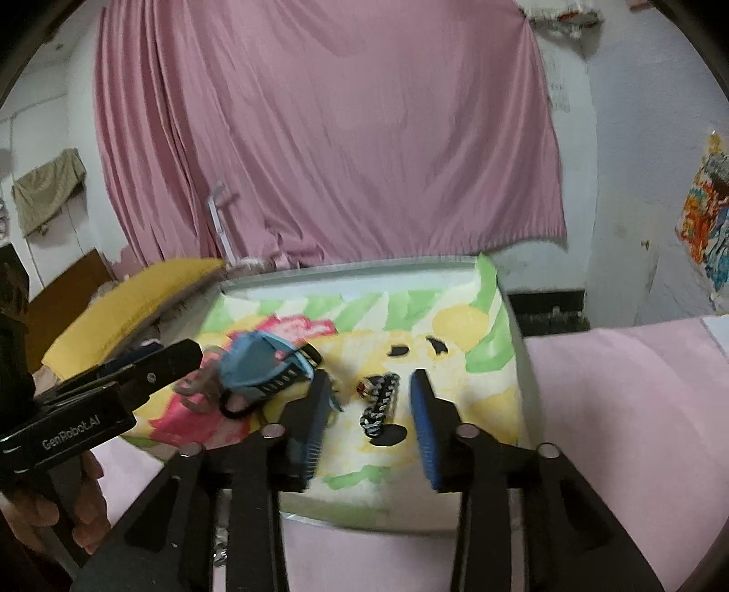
**Question:** Between the tray at (510, 319) and the blue watch at (260, 371), what's the distance? A rough figure will do.
**Answer:** 0.19 m.

**Question:** distance from camera to the tray at (510, 319)? A rough figure will do.
**Answer:** 0.19 m.

**Question:** Tell me how far it is between the point at (399, 240) and the point at (168, 366). A rough figure will do.
**Answer:** 1.11 m.

**Question:** What's the z-distance of the blue watch at (260, 371) from the camera? A rough figure will do.
**Answer:** 0.19 m.

**Question:** I want to know how far the point at (491, 195) is from the point at (372, 318). A rough figure will do.
**Answer:** 0.93 m.

**Question:** please estimate depth for the point at (491, 195)
A rough figure will do.
**Answer:** 0.94 m.

**Question:** How far into the scene is the point at (187, 114), counting from the camera? A rough figure will do.
**Answer:** 0.93 m.

